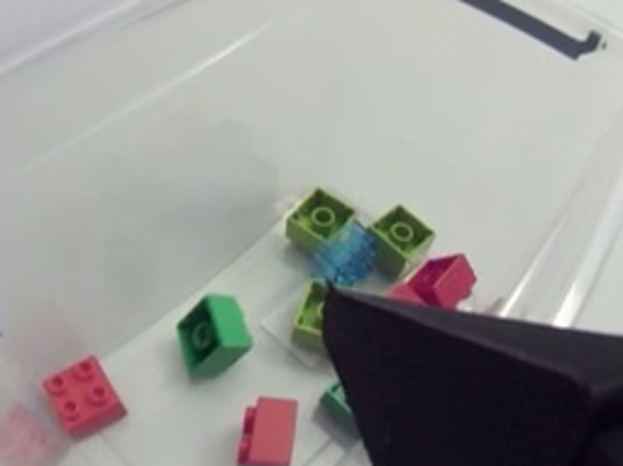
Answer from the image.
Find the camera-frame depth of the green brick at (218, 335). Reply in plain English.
The distance from the camera to the green brick at (218, 335) comes out to 27.3 centimeters.
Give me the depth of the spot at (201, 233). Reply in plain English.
The distance from the camera to the spot at (201, 233) comes out to 29.8 centimeters.
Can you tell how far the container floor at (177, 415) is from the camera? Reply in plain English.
Measured from the camera, the container floor at (177, 415) is 27.3 centimeters away.
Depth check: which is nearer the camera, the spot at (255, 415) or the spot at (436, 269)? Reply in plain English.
Looking at the spot at (255, 415) and the spot at (436, 269), the camera sits closer to the spot at (255, 415).
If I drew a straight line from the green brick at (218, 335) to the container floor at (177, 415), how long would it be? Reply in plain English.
Going straight from the green brick at (218, 335) to the container floor at (177, 415) covers 5.0 centimeters.
